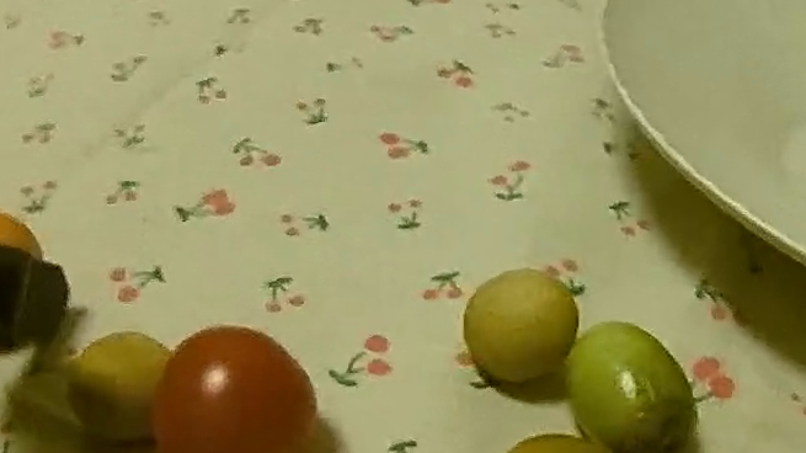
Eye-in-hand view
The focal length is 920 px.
[request] Which way, right or left, would the green fruit at [629, 393] travel in the picture if someone kicked it straight away from the yellowish fruit at [118, 387]?
[reply] Right.
[request] To push the red tomato at [231, 414] toward the pale yellow fruit at [518, 323], which side of the red tomato at [231, 414] does my hand go on, right or left, from the camera's view?
[reply] Left.
[request] If a caption for this image read 'the pale yellow fruit at [518, 323] is on the left, the red tomato at [231, 414] is on the right', would the caption contain an error?
[reply] Yes.
[request] An arm moving in from the image's right side grabs the first object it reaches horizontally. Which is it, the green fruit at [629, 393] or the yellowish fruit at [118, 387]?
[reply] The green fruit.
[request] Suppose the gripper picks items starting from the bottom of the frame and working up. Which of the pale yellow fruit at [518, 323] or the red tomato at [231, 414] does it pick second?
[reply] The pale yellow fruit.
